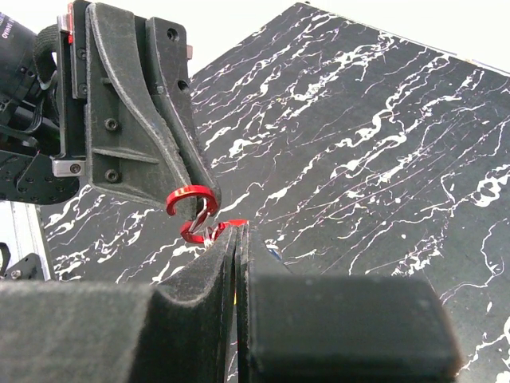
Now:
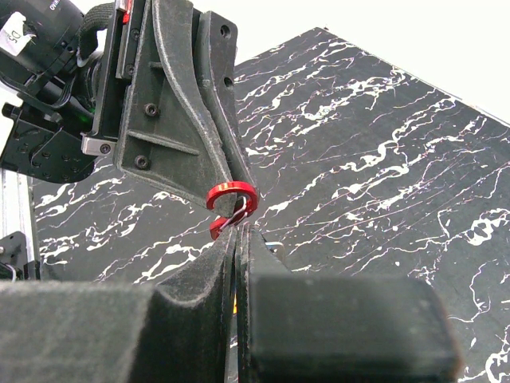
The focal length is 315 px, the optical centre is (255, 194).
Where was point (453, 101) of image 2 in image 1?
[447, 58]
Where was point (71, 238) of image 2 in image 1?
[81, 253]
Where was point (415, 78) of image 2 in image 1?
[404, 40]
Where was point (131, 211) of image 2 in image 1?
[135, 219]
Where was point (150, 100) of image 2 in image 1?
[109, 115]
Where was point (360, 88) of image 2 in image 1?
[348, 60]
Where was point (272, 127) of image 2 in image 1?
[262, 114]
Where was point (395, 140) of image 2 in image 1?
[389, 108]
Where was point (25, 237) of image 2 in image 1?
[39, 258]
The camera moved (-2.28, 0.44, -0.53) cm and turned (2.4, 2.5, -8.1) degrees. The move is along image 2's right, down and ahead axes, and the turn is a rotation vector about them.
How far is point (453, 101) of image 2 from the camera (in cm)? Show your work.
In image 1: (447, 58)
Lens distortion: small
Without the rotation = (447, 58) rotated by (-2.4, -2.5, 8.1) degrees = (441, 103)
Disparity in x = 441 − 453 = -12 px
Pixels from centre = 441 − 255 = 186 px
Depth = (focal length × move right − pixels from centre × move ahead) ÷ disparity = (315 × (-2.28) − 186 × (-0.53)) ÷ (-12) = (-718.2 − (-98.58)) ÷ (-12) = -619.62 ÷ (-12) = 51.6 cm
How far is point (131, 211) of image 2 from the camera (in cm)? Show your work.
In image 1: (135, 219)
Lens distortion: small
Without the rotation = (135, 219) rotated by (-2.4, -2.5, 8.1) degrees = (115, 214)
Disparity in x = 115 − 131 = -16 px
Pixels from centre = 115 − 255 = -140 px
Depth = (focal length × move right − pixels from centre × move ahead) ÷ disparity = (315 × (-2.28) − (-140) × (-0.53)) ÷ (-16) = (-718.2 − 74.2) ÷ (-16) = -792.4 ÷ (-16) = 49.5 cm
